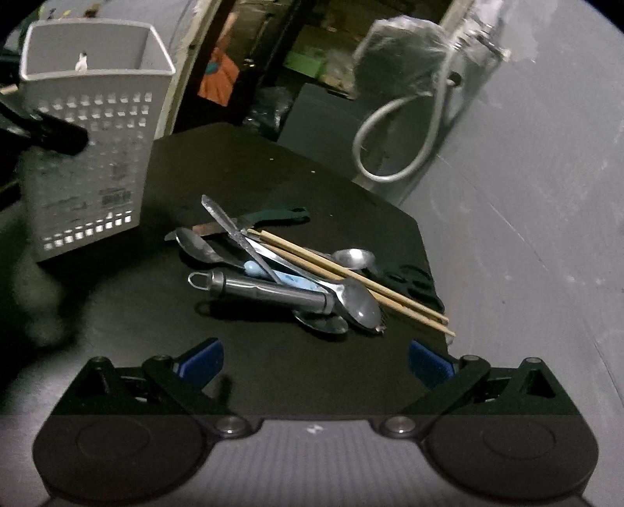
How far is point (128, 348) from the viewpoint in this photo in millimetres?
150

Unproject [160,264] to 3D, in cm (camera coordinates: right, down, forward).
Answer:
(-12.7, -0.5, 21.2)

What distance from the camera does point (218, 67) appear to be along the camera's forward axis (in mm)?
1364

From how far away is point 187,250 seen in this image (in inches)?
8.87

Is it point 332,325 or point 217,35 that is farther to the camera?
point 217,35

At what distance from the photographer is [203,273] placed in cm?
22.5

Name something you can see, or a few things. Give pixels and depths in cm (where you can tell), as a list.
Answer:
- black table (273, 172): 44.7 cm
- knife (234, 226)

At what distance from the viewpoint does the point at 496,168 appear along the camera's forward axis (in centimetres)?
36.0

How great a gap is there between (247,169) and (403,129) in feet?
1.718

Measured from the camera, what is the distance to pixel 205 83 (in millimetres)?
1443

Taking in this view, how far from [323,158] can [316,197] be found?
817 millimetres

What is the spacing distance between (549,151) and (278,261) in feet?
1.135

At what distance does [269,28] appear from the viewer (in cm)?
117.4

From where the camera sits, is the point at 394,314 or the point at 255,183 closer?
the point at 394,314

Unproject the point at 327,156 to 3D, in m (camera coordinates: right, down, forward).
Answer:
(0.047, -0.485, 1.162)

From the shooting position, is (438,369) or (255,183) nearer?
(438,369)

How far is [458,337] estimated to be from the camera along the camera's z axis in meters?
0.301

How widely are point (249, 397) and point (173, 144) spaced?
0.399 meters
